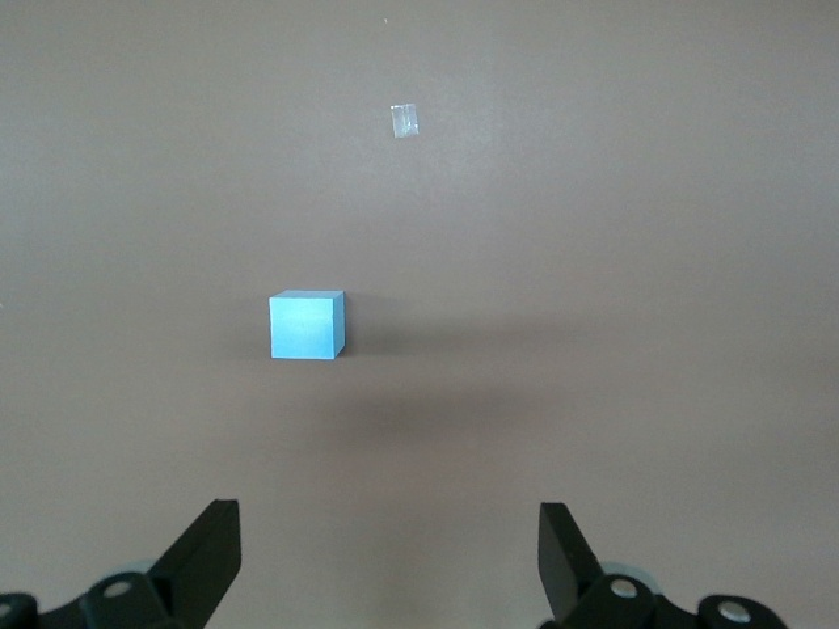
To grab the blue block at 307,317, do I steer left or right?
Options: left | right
left
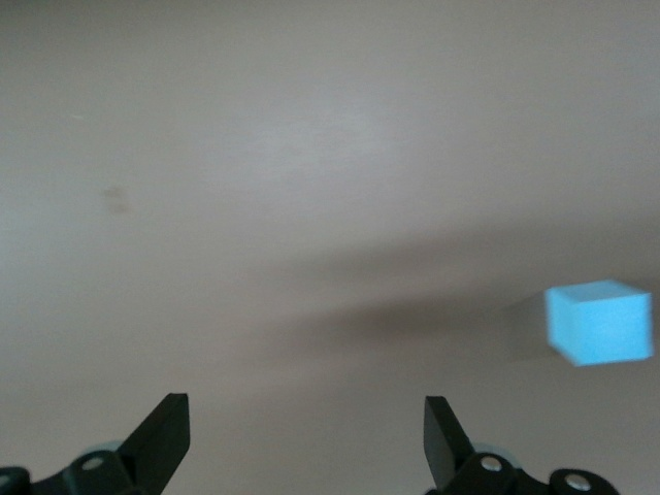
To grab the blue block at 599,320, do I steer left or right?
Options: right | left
right
